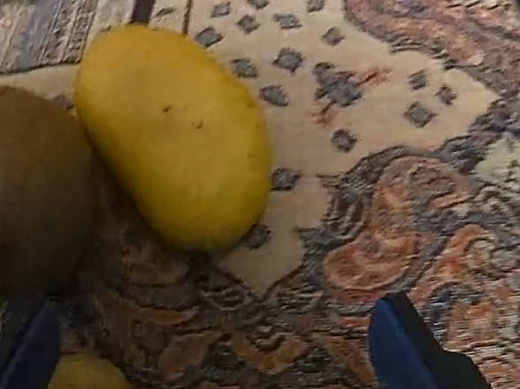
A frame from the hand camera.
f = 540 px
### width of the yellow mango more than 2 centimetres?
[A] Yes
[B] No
[A]

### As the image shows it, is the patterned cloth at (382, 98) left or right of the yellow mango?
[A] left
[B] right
[B]

